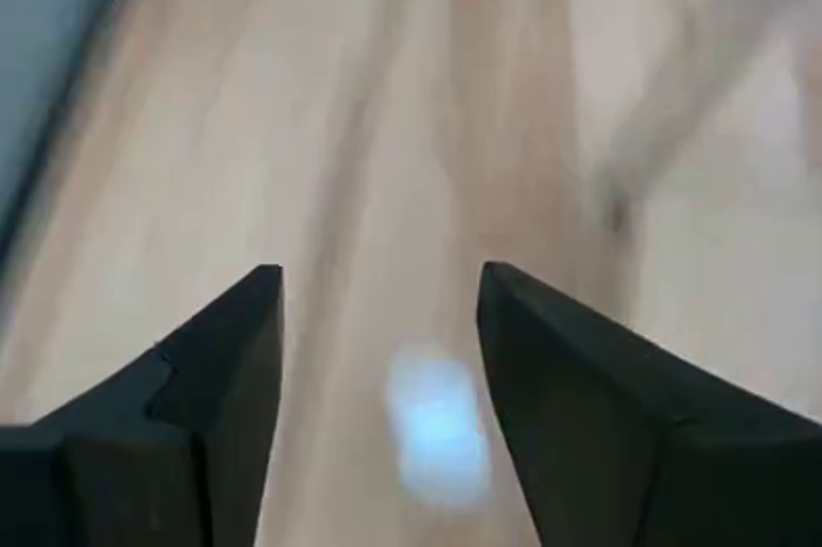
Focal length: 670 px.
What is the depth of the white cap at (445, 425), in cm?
25.0
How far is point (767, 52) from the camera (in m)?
0.285
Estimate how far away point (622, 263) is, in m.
0.261
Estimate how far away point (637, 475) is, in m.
0.064
